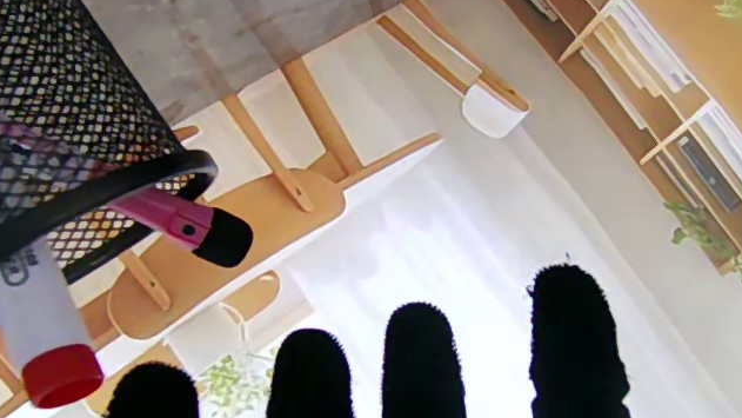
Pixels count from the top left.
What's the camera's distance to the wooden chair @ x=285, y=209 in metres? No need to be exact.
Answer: The distance from the camera to the wooden chair @ x=285, y=209 is 0.46 meters.
